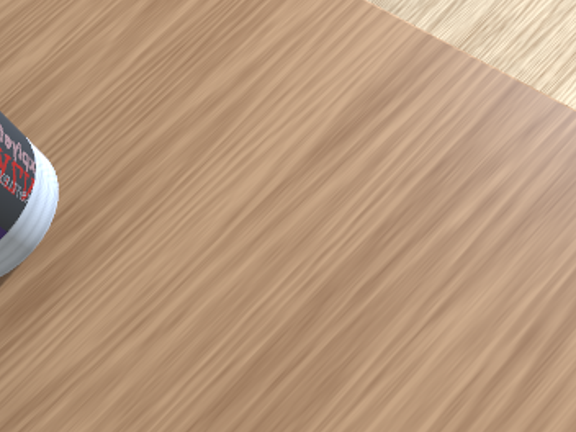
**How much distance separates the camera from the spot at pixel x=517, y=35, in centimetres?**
110.7

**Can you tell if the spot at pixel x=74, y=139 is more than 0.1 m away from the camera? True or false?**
true

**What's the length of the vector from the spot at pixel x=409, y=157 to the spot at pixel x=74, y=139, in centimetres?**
12.7

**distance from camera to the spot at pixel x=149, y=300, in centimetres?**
20.2

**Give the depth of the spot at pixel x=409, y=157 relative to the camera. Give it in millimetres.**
207

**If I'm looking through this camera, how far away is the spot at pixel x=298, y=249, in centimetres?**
20.0

